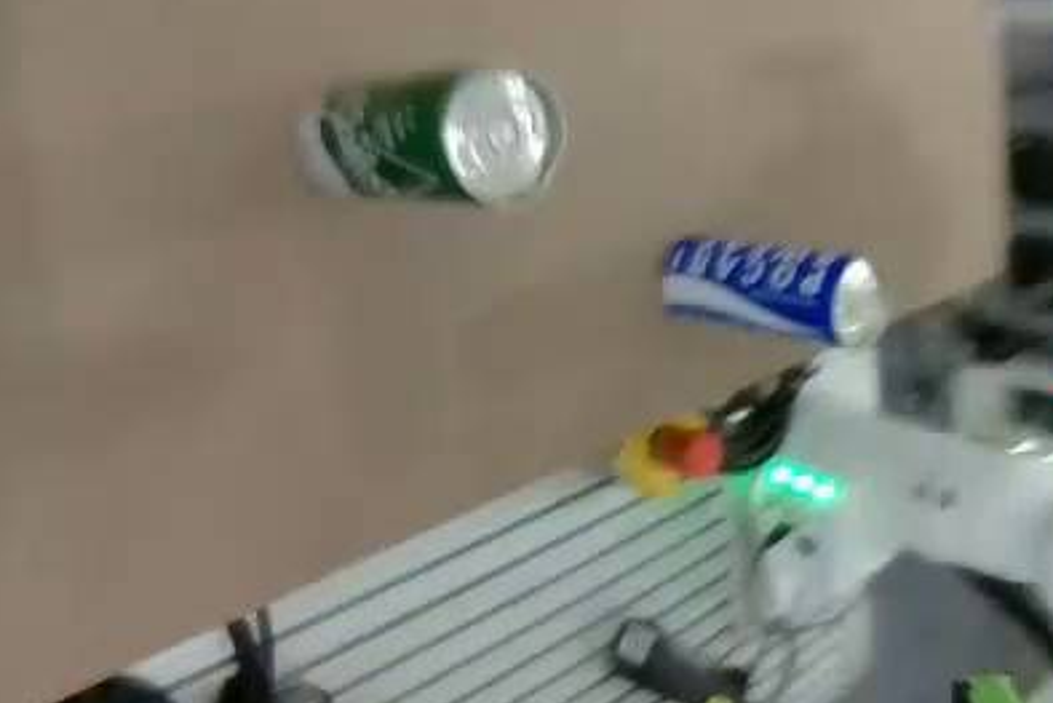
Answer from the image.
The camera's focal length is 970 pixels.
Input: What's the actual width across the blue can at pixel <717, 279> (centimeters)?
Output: I'd put it at 4.9cm.
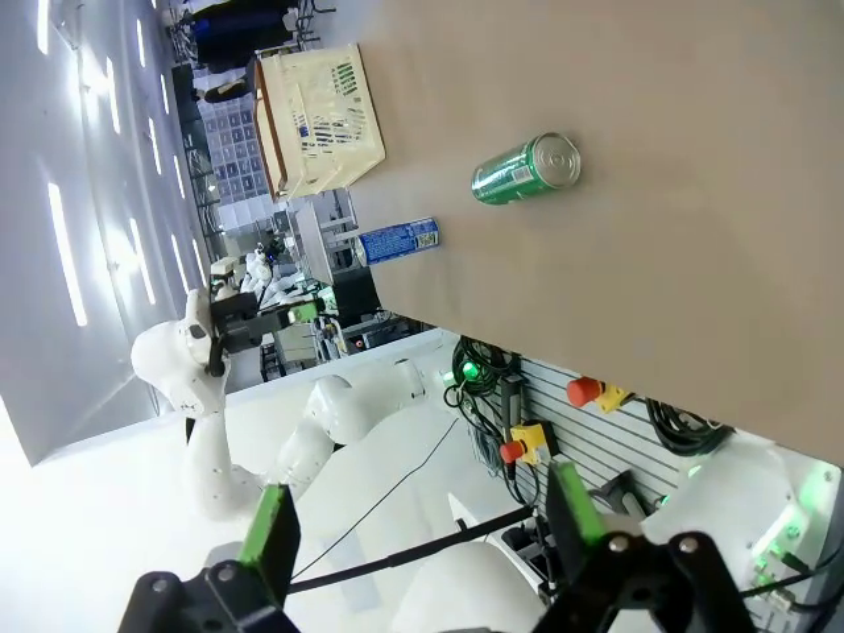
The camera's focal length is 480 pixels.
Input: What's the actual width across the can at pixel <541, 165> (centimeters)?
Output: I'd put it at 4.8cm.
